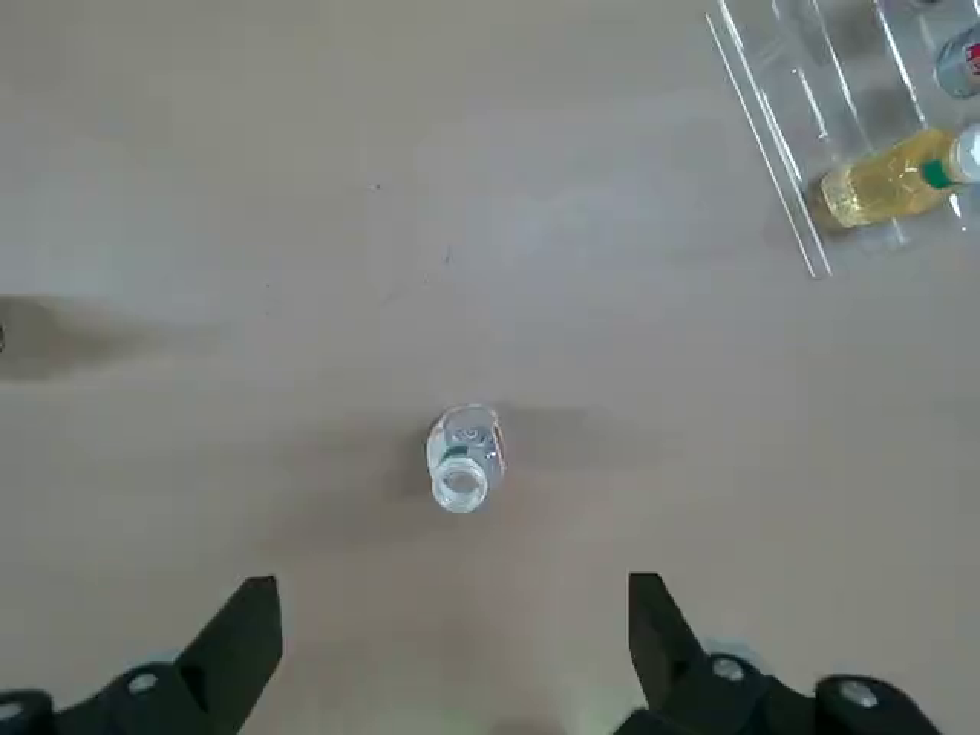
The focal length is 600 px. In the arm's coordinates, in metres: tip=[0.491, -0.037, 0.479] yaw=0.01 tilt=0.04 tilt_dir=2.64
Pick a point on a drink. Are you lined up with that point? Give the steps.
Drink: at (464, 450)
Going straight down, the gripper lands at: (502, 378)
Gap right in the picture ≈ -0.027 m
Gap up in the picture ≈ -0.041 m
Picture right, in the arm's axes = (cos(yaw), sin(yaw)) = (cos(0.01), sin(0.01)) = (1.000, 0.010)
Picture up, in the arm's axes = (-sin(yaw), cos(yaw)) = (-0.010, 1.000)
Move = gap right × picture right + gap up × picture up = -0.027 × (1.000, 0.010) + (-0.041) × (-0.010, 1.000) = (-0.027, -0.041) m
Target = tip + move = (0.491, -0.037) + (-0.027, -0.041) = (0.464, -0.078) m
Distance to move = √((-0.027)² + (-0.041)²) = 0.049 m
Lined up (within 0.02 m)? 0.049 ≥ 0.02, so no
